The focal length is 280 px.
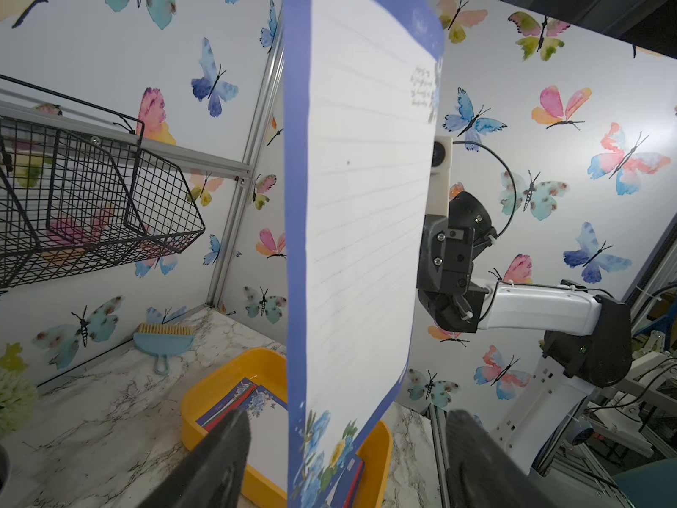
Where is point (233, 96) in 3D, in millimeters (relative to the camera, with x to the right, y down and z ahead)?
(-240, -340, 667)

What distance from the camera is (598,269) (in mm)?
673

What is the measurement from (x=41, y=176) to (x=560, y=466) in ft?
4.194

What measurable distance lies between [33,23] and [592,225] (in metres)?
1.017

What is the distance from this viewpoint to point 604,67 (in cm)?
60.5

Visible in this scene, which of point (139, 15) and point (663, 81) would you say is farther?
point (663, 81)

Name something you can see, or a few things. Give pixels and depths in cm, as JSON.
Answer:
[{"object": "yellow storage box", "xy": [217, 396], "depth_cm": 54.1}, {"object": "blue hand brush", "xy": [164, 341], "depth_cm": 64.6}]

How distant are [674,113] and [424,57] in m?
0.832

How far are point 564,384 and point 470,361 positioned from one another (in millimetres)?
383

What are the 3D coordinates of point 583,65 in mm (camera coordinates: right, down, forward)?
(536, -385, 613)

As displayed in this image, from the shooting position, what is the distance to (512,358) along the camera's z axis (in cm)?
75.3

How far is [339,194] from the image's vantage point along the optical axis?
0.339ft

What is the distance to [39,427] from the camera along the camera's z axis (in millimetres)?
418

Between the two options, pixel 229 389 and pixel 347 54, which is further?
pixel 229 389

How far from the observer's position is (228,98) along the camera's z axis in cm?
65.5

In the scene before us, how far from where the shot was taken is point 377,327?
16.2 cm

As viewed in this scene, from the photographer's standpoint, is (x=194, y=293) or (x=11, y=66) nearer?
(x=11, y=66)

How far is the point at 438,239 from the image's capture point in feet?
0.799
